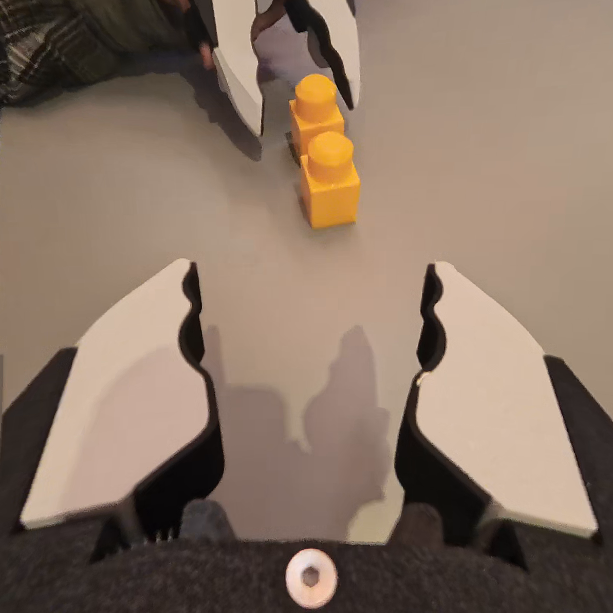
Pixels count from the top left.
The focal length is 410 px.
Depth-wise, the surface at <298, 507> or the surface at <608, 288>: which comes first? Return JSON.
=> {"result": "surface at <298, 507>"}
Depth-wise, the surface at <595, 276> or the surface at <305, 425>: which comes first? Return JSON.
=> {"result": "surface at <305, 425>"}
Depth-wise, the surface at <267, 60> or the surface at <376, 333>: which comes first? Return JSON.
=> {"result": "surface at <376, 333>"}
